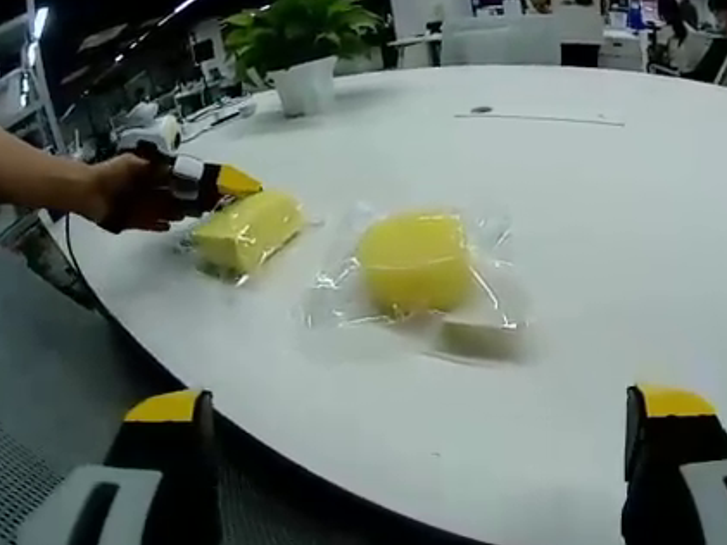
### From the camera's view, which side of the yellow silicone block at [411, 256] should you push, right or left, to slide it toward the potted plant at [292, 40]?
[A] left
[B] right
B

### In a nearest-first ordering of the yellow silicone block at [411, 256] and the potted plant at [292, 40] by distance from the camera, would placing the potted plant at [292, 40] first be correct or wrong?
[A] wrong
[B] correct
A

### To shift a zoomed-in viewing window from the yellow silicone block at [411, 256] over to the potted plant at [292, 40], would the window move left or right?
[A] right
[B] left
B

